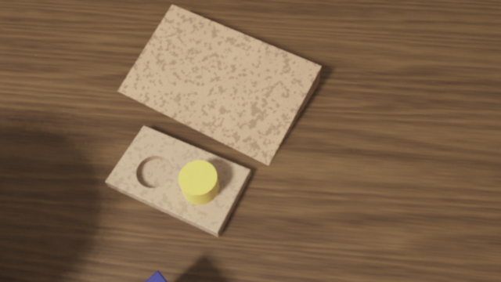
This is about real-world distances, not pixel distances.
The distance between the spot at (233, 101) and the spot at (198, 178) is 7.9 cm.
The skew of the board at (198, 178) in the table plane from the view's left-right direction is 25°.
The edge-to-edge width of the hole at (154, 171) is 2.6 cm.
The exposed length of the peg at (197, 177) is 1.7 cm.
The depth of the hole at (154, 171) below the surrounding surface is 0.6 cm.
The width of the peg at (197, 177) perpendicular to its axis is 2.6 cm.
